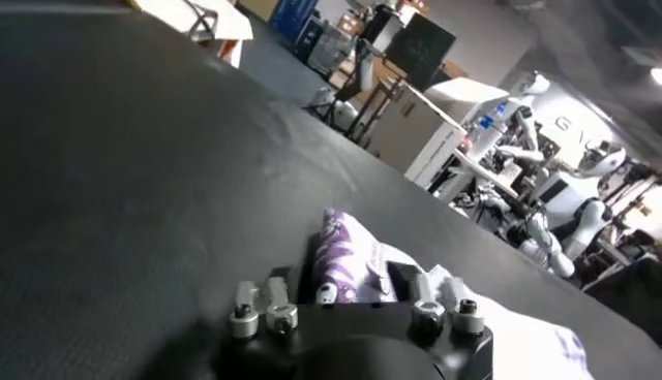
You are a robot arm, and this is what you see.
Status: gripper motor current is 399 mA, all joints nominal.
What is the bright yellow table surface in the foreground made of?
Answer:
The surface isn't yellow; it's black.
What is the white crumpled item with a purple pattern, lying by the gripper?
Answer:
A piece of cloth.
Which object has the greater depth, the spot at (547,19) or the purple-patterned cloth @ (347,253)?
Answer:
The spot at (547,19)
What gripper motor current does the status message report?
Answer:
The status message reports a gripper motor current of 399 mA.
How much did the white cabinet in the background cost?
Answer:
The photo can't show its price.
